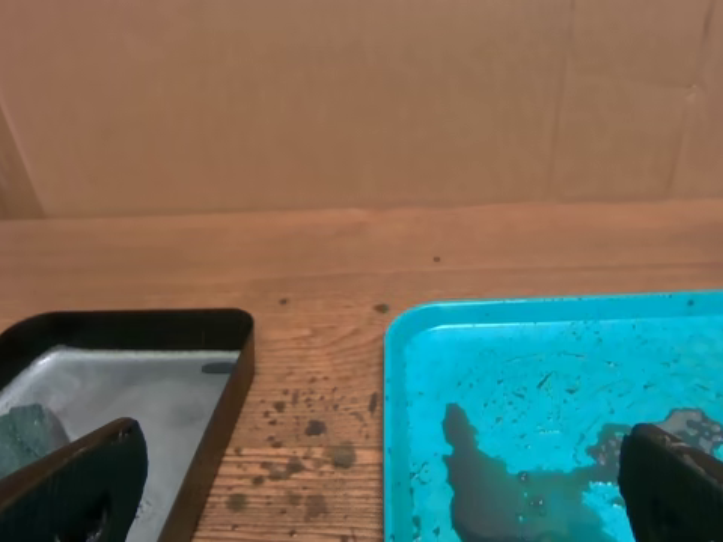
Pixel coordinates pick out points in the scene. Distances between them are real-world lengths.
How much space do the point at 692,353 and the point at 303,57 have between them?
0.465m

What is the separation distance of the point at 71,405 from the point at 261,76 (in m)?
0.386

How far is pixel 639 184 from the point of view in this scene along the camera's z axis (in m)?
0.572

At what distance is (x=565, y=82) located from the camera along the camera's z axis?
0.526m

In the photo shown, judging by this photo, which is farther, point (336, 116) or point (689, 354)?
point (336, 116)

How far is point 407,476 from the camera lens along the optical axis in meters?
0.269

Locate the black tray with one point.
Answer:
(226, 375)

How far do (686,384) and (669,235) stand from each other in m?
0.242

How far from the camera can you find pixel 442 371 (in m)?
0.343

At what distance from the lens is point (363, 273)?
0.476 metres

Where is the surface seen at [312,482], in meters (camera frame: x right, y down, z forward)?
(-0.028, 0.121, 0.279)

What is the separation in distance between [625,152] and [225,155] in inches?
18.78

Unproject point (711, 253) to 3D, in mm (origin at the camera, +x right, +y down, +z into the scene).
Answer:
(340, -17, 455)

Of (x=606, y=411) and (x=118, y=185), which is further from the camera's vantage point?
(x=118, y=185)

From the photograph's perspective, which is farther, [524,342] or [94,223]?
[94,223]

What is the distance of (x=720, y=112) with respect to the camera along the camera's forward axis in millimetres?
525

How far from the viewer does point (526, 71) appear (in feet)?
1.722

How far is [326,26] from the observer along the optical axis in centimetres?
52.2
